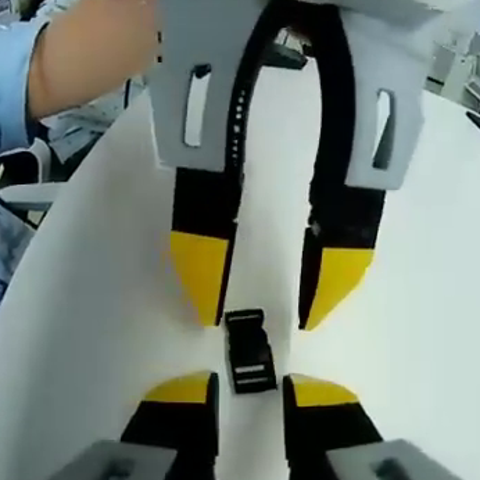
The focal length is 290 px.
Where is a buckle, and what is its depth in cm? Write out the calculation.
Pixel: (247, 350)
Endpoints: (227, 355), (269, 348)
Span in pixels = sqrt((269 - 227)^2 + (355 - 348)^2) = 43 px
Physical span: about 1.9 cm
Distance from the camera = focal length * physical span / span in pixels = 290 * 1.9 / 43 = 12.8 cm
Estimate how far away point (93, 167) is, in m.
0.208
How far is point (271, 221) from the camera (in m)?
0.187
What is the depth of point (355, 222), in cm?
9.2
